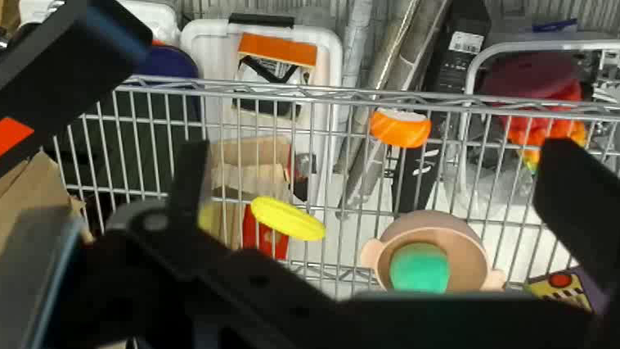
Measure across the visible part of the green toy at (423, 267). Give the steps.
Physical span ≈ 6.4 cm
Edge pixels: (389, 267), (448, 267)
Span in pixels = 448 - 389 = 59 px
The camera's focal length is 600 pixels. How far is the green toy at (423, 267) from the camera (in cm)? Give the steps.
Distance = focal length * physical span / span in pixels = 600 * 6.4 / 59 = 65.1 cm
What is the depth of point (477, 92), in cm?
112.4
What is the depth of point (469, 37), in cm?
108.9
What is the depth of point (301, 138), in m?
1.16
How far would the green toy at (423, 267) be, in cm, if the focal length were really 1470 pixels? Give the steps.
Distance = focal length * physical span / span in pixels = 1470 * 6.4 / 59 = 159.5 cm
